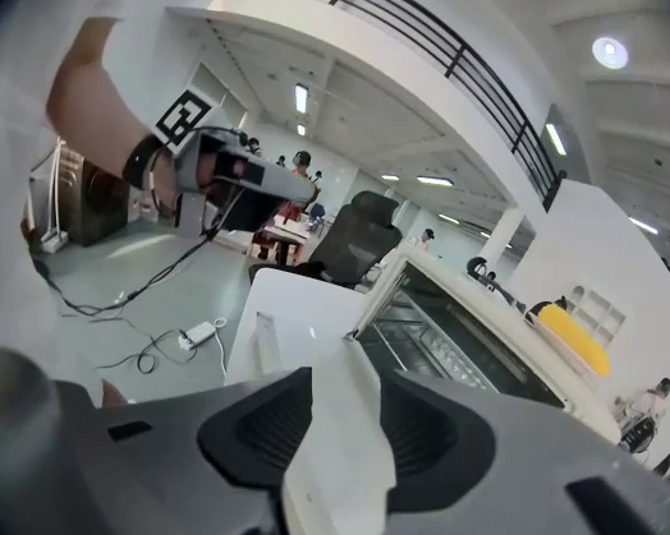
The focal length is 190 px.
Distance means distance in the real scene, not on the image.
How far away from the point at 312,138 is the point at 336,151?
0.854 metres

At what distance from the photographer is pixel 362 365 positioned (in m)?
0.375

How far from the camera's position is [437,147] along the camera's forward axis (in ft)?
8.450

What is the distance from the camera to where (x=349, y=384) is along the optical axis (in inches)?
12.60

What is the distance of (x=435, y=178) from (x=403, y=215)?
98.63 inches

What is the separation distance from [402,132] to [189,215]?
156.55 inches

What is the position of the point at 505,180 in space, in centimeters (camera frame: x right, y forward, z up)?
(244.5, 206.0, 128.6)

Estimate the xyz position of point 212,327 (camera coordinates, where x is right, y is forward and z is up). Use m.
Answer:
(-0.752, 1.042, -0.363)

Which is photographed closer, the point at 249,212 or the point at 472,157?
the point at 249,212

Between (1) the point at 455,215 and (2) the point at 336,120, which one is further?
(1) the point at 455,215

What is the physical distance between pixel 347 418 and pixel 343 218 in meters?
1.186

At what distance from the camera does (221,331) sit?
1.073 meters

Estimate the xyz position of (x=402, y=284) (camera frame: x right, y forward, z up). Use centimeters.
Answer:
(13.3, 36.4, -3.3)

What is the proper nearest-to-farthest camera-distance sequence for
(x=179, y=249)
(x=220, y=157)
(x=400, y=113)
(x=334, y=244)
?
(x=220, y=157)
(x=334, y=244)
(x=179, y=249)
(x=400, y=113)

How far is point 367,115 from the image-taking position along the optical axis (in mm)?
2994

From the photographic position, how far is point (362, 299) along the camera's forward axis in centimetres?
67.9

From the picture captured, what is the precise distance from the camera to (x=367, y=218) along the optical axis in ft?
3.915

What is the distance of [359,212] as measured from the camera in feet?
4.060

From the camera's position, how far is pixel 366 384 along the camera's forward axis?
1.086 ft

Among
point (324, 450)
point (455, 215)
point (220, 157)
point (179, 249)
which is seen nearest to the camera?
point (220, 157)

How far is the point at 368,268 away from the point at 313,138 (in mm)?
5888

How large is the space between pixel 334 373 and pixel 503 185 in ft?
11.106
